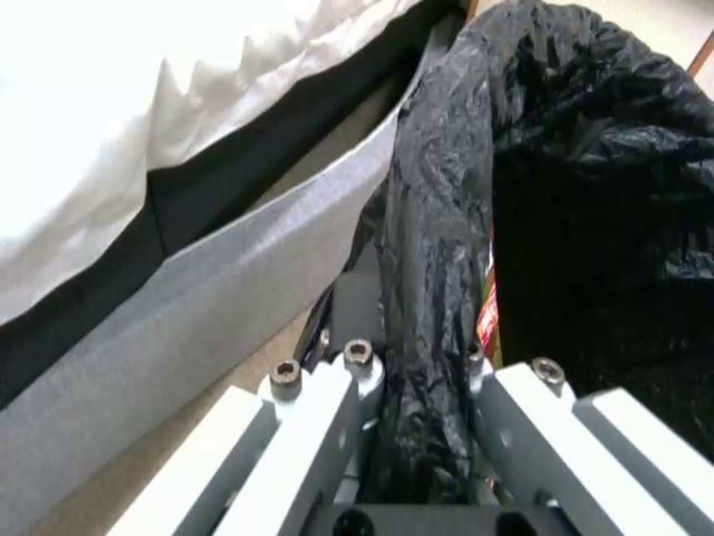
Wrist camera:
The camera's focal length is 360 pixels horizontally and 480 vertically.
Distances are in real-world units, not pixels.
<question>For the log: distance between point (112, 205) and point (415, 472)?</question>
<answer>0.246 m</answer>
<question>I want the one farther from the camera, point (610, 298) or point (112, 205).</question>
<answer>point (112, 205)</answer>
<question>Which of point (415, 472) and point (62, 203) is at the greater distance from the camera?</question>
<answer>point (62, 203)</answer>
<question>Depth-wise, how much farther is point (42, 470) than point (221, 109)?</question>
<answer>0.062 m</answer>
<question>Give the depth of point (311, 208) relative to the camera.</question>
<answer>0.514 m</answer>
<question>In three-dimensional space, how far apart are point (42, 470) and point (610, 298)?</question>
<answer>0.514 m</answer>
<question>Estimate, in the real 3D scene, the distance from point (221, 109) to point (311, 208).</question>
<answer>0.218 m</answer>
